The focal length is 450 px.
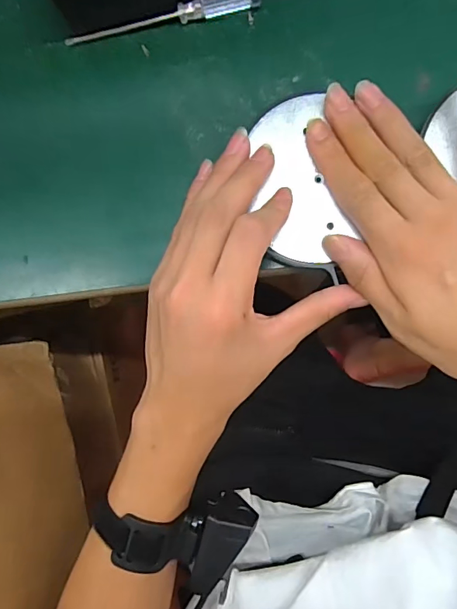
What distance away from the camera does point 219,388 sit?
0.858 feet

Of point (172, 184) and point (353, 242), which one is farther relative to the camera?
point (172, 184)

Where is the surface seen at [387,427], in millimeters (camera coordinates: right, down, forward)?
(159, 123, 427)

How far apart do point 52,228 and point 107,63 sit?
0.103 metres

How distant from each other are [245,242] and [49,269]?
136 mm

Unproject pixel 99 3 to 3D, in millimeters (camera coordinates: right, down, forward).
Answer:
(-71, -165, 278)

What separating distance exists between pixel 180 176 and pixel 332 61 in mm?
113

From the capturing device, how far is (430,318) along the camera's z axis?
227 millimetres

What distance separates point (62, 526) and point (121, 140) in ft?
0.962

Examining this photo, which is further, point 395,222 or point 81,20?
point 81,20

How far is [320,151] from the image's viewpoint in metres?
0.260

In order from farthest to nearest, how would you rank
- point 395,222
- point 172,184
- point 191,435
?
point 172,184
point 191,435
point 395,222

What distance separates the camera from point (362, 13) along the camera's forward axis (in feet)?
0.922

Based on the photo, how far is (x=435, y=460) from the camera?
1.316 ft

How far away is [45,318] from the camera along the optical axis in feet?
1.896

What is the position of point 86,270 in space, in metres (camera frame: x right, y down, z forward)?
(-0.088, -0.020, 0.293)

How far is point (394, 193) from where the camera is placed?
243mm

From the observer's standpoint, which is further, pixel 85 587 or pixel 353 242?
pixel 85 587

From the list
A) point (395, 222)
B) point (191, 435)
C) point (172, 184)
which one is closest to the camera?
point (395, 222)

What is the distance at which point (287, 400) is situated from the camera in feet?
1.469

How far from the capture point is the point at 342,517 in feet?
1.169

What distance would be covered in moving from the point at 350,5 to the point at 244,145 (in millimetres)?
107

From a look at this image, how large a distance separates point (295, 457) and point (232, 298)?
0.871ft
